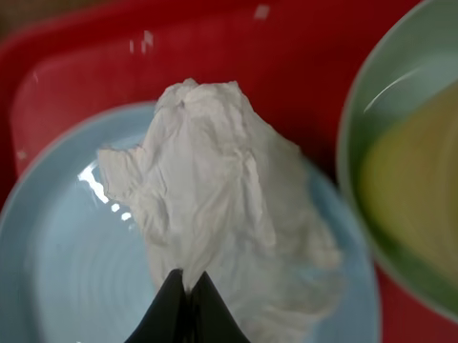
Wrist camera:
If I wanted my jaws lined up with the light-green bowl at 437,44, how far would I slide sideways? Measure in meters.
right by 0.100m
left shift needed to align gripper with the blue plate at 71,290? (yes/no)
yes
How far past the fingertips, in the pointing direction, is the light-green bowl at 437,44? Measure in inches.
2.5in
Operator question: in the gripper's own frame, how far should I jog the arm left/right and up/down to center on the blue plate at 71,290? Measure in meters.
left by 0.057m and down by 0.044m
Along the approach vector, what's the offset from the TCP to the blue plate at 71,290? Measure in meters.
0.040m
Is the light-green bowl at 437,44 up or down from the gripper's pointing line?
up
